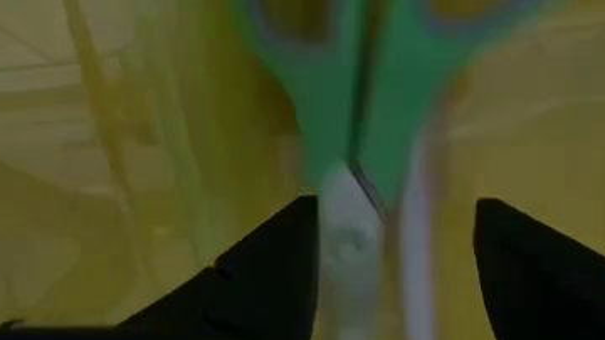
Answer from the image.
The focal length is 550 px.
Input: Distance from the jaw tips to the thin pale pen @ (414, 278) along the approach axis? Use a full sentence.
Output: Projected onto the approach axis, the distance from the fingertips to the thin pale pen @ (414, 278) comes to 0.038 m.
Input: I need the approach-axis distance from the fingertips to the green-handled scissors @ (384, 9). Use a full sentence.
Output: To be level with the green-handled scissors @ (384, 9), the gripper must still advance 0.022 m.
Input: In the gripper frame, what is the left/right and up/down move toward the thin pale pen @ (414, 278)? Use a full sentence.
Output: The in-plane displacement from the gripper axis to the thin pale pen @ (414, 278) amounts to 0.007 m to the right and 0.039 m down.
